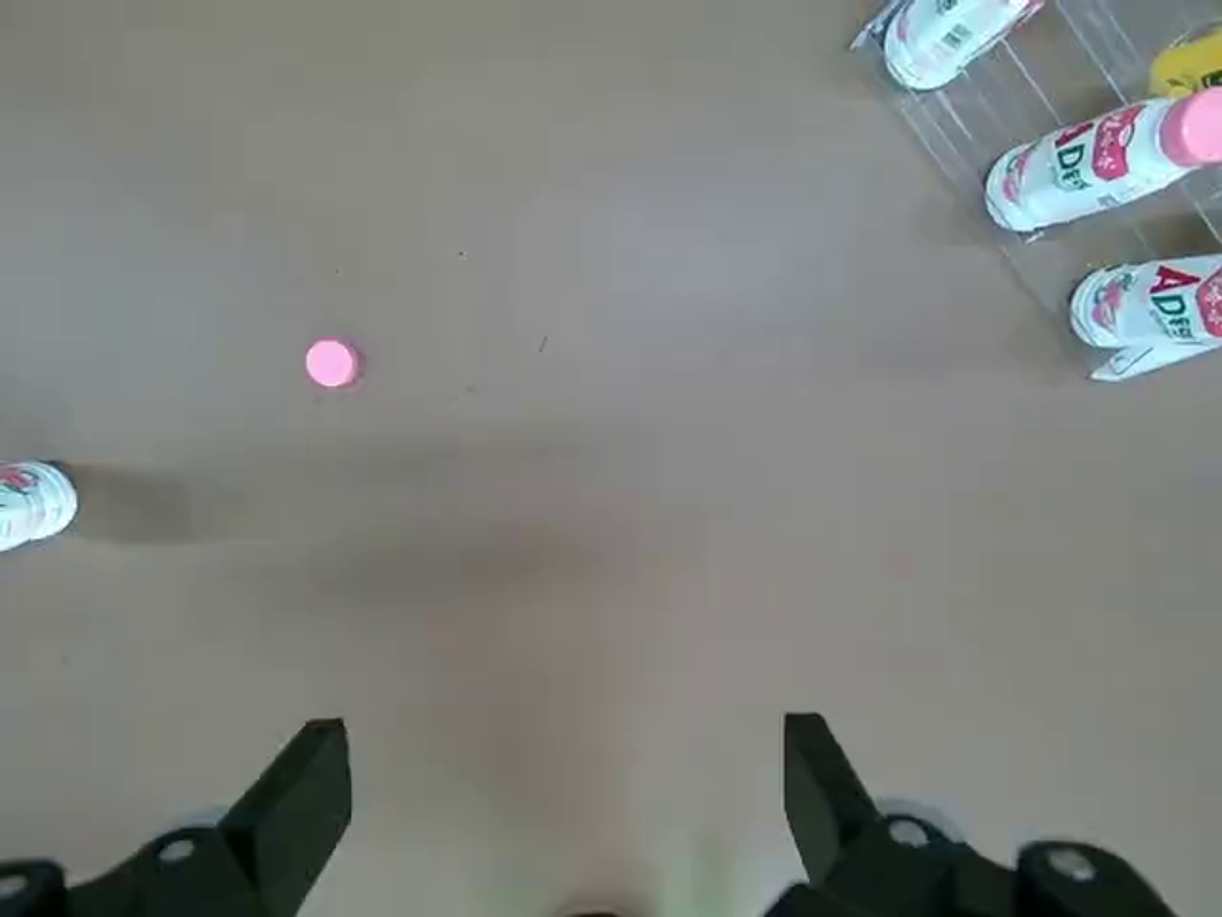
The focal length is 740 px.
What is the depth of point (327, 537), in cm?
64.7
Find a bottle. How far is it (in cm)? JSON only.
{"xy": [29, 503], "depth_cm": 58.2}
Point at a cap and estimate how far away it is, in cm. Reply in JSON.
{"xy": [329, 363], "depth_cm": 61.0}
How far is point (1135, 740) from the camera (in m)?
0.678
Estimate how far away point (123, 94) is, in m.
0.585
